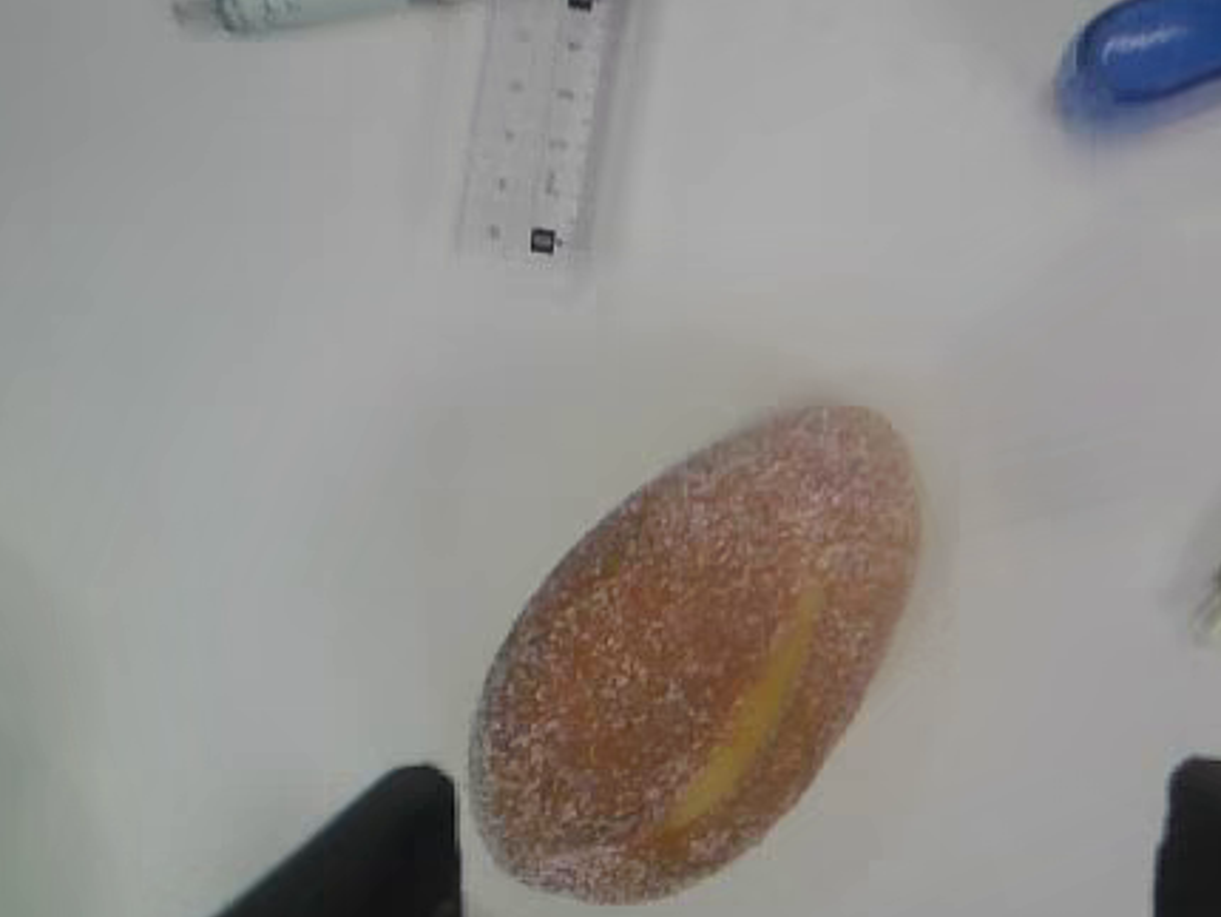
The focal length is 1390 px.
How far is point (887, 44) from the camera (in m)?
0.289
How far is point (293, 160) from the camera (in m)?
0.311
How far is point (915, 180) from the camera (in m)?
0.289
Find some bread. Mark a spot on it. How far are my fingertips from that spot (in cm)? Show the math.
Where the fingertips would meet: pixel (806, 863), depth ≈ 12.0 cm
Bread: pixel (694, 657), depth ≈ 23.9 cm
Ahead = object depth - fingertip depth = 23.9 - 12.0 = 11.9 cm
Right of the fingertips ≈ -1.7 cm
Down from the fingertips ≈ -0.4 cm
Total distance = √(ahead² + right² + down²) = √(11.9² + (-1.7)² + (-0.4)²) = 12.0 cm
